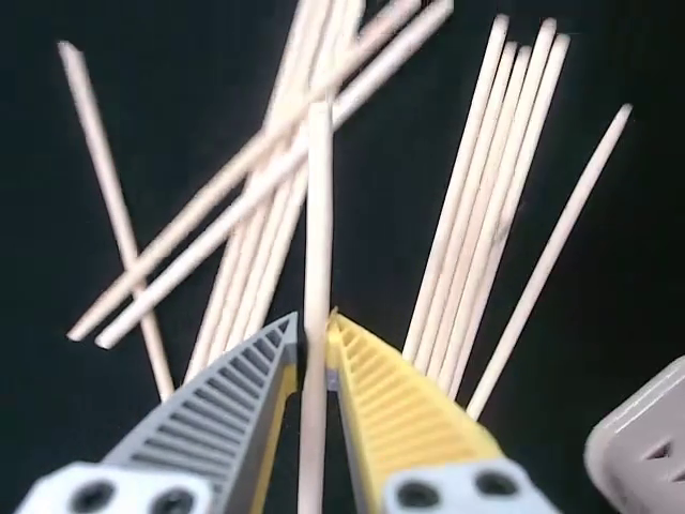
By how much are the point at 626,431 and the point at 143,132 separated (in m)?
0.229

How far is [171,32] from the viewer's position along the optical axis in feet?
0.642

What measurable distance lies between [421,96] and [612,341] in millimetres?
124

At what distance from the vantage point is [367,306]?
201mm

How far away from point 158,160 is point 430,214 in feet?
0.373

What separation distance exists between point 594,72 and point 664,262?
0.079 metres

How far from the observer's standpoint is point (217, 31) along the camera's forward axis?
0.194 meters

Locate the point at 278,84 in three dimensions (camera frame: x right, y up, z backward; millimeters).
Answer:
(-21, 66, -194)

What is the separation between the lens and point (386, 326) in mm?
201

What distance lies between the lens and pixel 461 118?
0.630ft

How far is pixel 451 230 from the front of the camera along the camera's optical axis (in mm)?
195

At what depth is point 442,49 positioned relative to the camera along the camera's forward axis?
0.623ft

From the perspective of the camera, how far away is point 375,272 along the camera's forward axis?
200mm

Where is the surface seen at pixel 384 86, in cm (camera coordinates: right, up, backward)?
(2.1, 6.5, -19.2)

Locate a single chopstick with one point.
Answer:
(317, 226)
